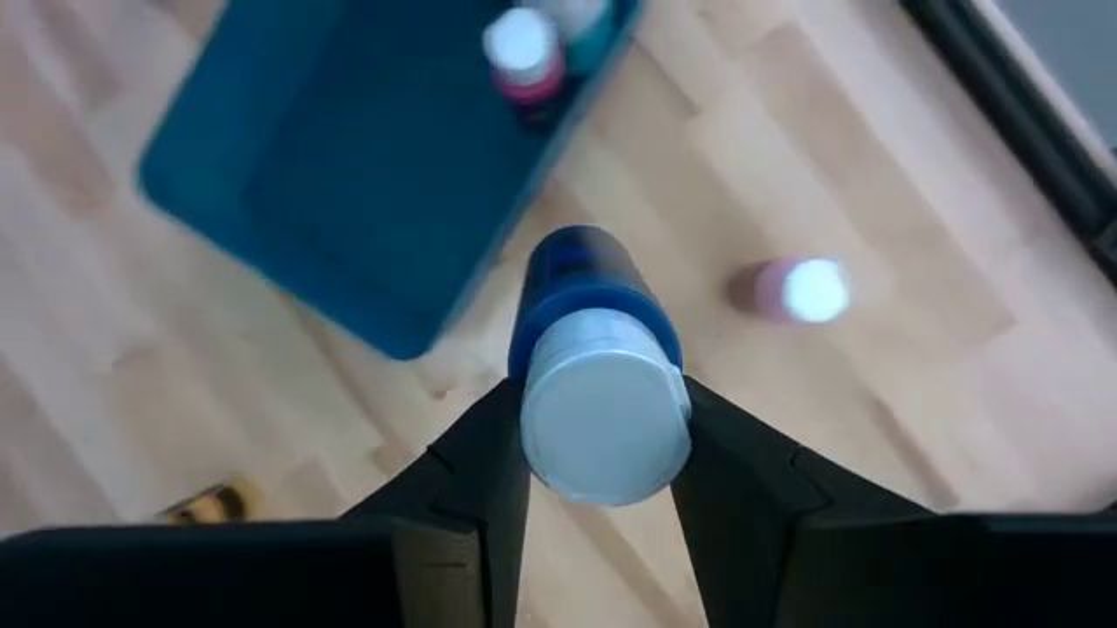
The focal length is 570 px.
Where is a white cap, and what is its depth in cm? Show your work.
Position in the image: (815, 285)
Opposite edges: (782, 290), (849, 290)
Size in pixels = 849 - 782 = 67 px
True size: about 2.7 cm
Distance = focal length * true size / size in pixels = 570 * 2.7 / 67 = 23.0 cm
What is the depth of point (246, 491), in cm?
36.0
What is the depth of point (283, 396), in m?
0.36
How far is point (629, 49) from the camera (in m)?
0.34
